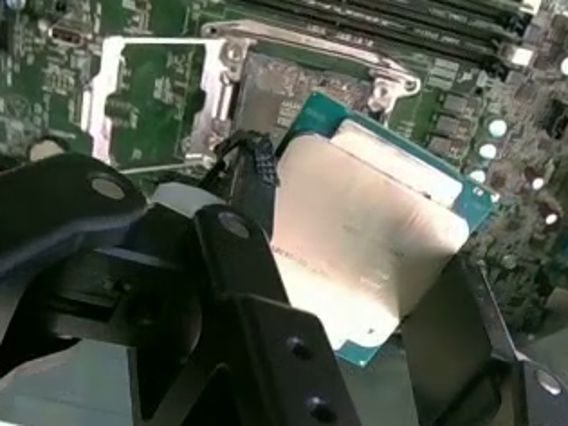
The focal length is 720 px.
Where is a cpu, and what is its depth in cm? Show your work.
Pixel: (366, 235)
Opposite edges: (279, 181), (430, 284)
Size in the image = sqrt((430 - 279)^2 + (284 - 181)^2) = 183 px
True size: about 4.0 cm
Depth = focal length * true size / size in the image = 720 * 4.0 / 183 = 15.7 cm
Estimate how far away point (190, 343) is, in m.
0.106
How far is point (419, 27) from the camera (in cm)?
31.8
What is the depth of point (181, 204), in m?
0.121
